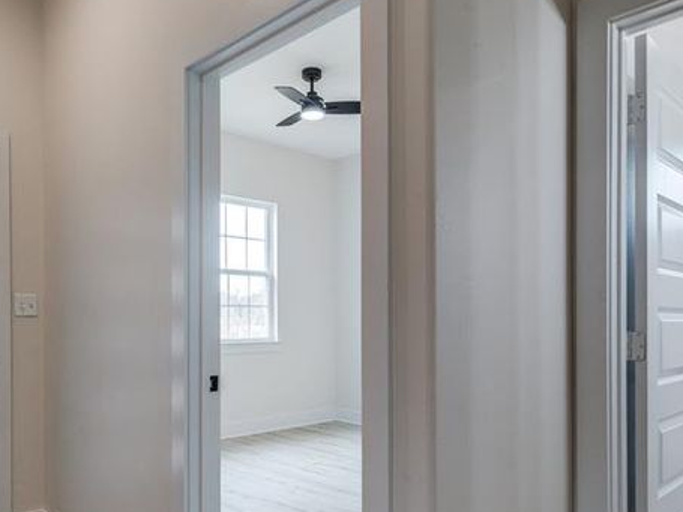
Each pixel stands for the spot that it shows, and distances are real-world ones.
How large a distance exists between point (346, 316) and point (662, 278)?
16.1ft

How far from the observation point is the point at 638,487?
1768 mm

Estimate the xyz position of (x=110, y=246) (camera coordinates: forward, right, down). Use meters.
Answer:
(2.46, -1.02, -0.03)

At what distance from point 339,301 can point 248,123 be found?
91.0 inches

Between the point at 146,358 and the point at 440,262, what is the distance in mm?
1373

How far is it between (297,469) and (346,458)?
1.77 feet

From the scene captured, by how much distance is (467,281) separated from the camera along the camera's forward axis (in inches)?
55.1

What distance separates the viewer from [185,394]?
1.92 meters

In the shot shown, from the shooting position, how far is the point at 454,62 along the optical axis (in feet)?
4.69

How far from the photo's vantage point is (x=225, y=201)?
19.2ft

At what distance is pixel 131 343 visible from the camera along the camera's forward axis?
2.27 m

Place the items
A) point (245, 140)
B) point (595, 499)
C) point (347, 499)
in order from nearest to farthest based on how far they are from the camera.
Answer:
point (595, 499) < point (347, 499) < point (245, 140)

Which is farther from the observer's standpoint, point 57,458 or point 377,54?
point 57,458

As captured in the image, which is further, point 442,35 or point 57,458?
point 57,458

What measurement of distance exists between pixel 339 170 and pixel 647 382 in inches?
212

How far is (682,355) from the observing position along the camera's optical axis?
6.80 ft

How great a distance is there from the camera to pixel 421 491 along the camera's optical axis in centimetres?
126

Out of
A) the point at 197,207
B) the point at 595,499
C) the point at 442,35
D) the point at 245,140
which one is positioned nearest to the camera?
the point at 442,35

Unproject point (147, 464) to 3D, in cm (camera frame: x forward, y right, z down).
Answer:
(210, -76, 82)

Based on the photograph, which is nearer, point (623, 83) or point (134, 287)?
point (623, 83)

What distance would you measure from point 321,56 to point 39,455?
3139 millimetres

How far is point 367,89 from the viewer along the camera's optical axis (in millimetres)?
1459

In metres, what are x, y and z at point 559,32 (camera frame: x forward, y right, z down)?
(1.86, 0.64, -0.65)
